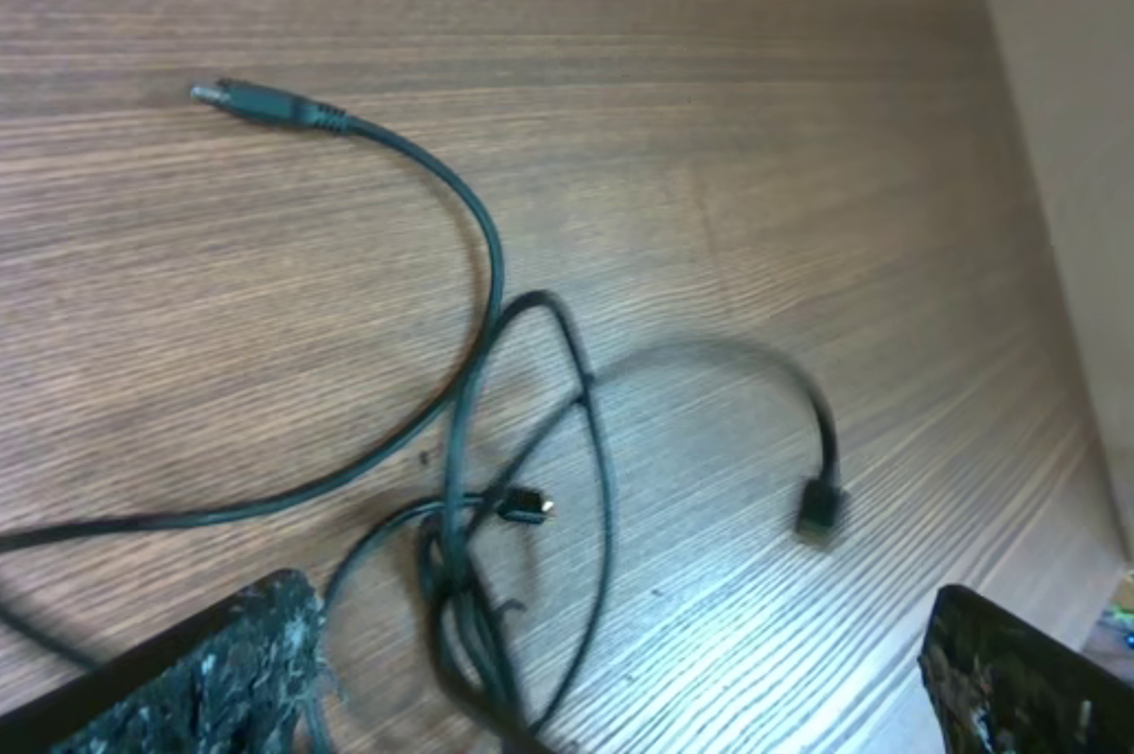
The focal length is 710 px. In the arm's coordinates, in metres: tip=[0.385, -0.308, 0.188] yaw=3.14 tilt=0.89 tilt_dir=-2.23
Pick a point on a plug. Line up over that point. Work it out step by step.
Plug: at (821, 498)
Where the gripper would land: (288, 544)
Offset right in the picture ≈ 0.300 m
Offset up in the picture ≈ 0.020 m
Picture right, in the arm's axes = (cos(yaw), sin(yaw)) = (cos(3.14), sin(3.14)) = (-1.000, 0.002)
Picture up, in the arm's axes = (-sin(yaw), cos(yaw)) = (-0.002, -1.000)
Move = offset right × picture right + offset up × picture up = 0.300 × (-1.000, 0.002) + 0.020 × (-0.002, -1.000) = (-0.300, -0.019) m
New position = tip + move = (0.385, -0.308) + (-0.300, -0.019) = (0.085, -0.327) m
Length of the move = √((-0.300)² + (-0.019)²) = 0.301 m
Lined up before the move (within 0.02 m)? 0.301 ≥ 0.02, so no
